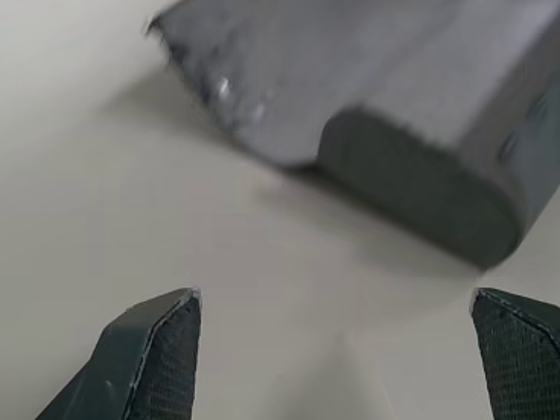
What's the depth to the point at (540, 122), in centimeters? 14.9cm
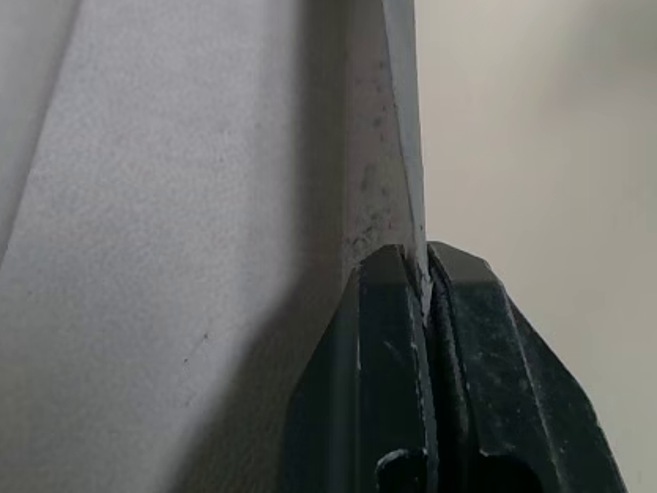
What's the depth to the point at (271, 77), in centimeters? 12.2cm
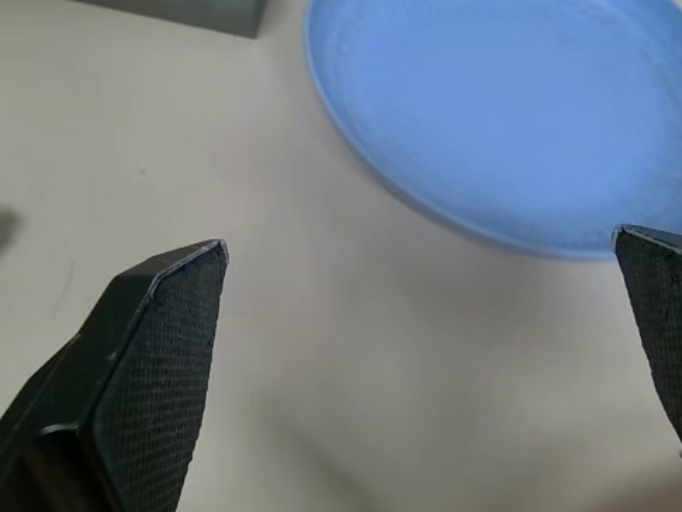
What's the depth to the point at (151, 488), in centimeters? 7.1cm
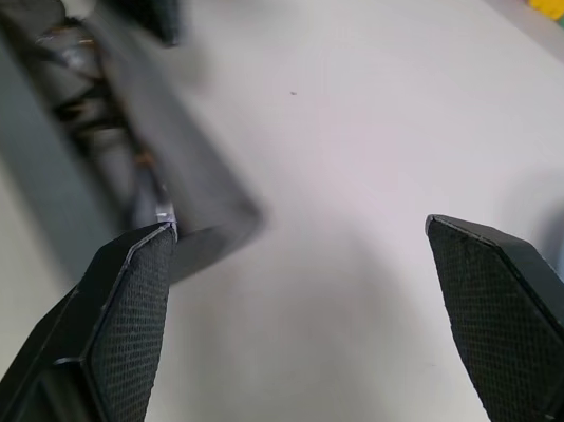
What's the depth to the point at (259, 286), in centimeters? 17.4cm
